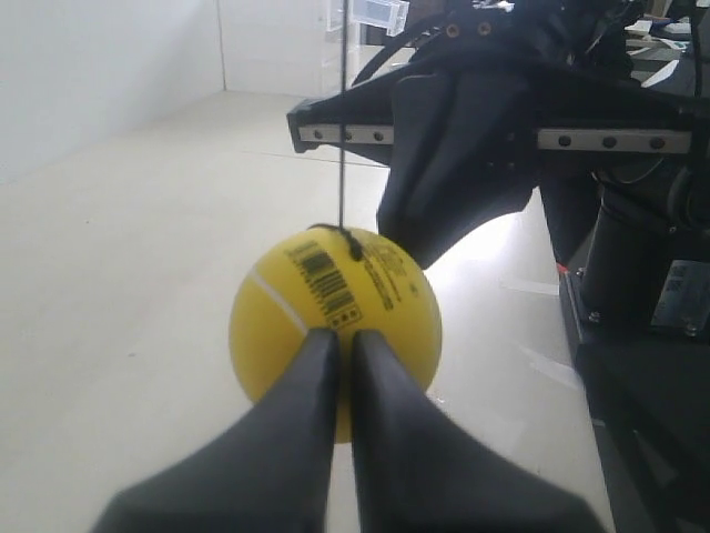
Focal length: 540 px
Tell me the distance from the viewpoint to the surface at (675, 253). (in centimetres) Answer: 41.1
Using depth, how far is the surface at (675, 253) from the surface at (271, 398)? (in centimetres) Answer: 41.3
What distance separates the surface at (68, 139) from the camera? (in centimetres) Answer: 86.4
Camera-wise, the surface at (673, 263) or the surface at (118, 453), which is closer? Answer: surface at (118, 453)
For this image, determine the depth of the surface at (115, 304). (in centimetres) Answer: 50.8
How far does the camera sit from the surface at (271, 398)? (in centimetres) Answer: 8.5
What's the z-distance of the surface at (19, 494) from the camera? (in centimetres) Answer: 32.9
